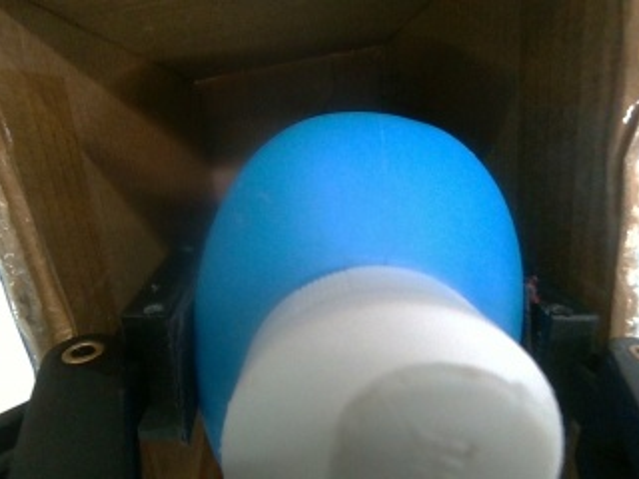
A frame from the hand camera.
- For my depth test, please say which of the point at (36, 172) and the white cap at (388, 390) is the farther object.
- The point at (36, 172) is farther.
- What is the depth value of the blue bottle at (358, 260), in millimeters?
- 68 mm, roughly.
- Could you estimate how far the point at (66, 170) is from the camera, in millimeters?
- Roughly 79 mm.
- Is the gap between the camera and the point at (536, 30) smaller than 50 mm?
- No
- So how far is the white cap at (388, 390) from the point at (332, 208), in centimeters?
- 3 cm
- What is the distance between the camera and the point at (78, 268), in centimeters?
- It's roughly 7 cm from the lens.
